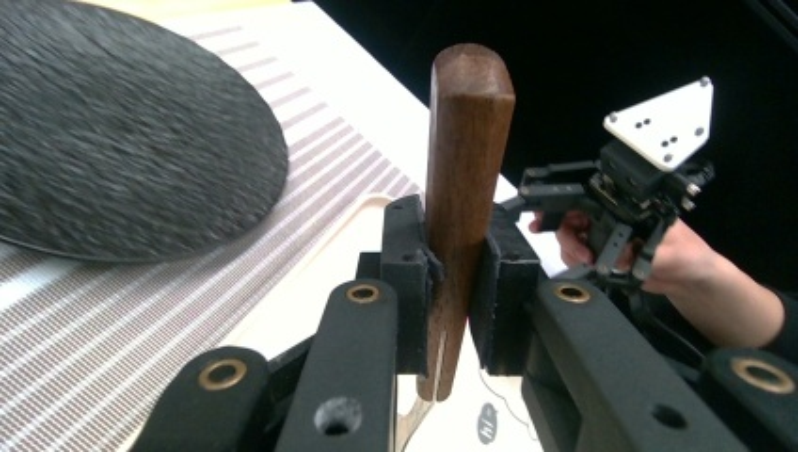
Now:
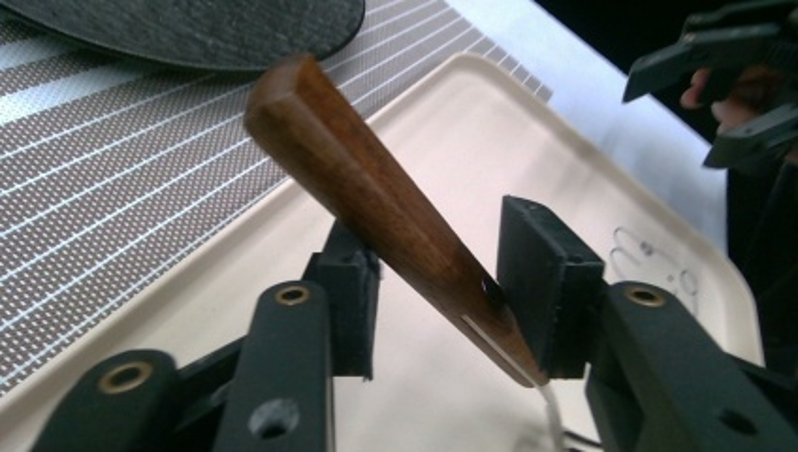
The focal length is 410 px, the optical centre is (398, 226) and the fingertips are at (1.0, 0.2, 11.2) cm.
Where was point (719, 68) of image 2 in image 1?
[549, 211]
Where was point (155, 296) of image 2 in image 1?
out of view
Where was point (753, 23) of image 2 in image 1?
[568, 182]
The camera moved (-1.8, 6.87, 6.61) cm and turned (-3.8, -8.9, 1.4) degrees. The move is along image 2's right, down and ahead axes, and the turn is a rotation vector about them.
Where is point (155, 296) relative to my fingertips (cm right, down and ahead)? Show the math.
In image 1: out of view, so can't triangulate
Depth by eye ~ 12.6 cm
Right of the camera = (x - centre x) * depth / focal length = (155 - 398) * 12.6 / 410 = -7.5 cm
Down from the camera = (y - centre y) * depth / focal length = (296 - 226) * 12.6 / 410 = 2.2 cm
From the fingertips = (right, down, depth) - fingertips = (-7.5, 2.2, 12.6) - (1.0, 0.2, 11.2) = (-8.5, 2.0, 1.4) cm
Between the fingers? no
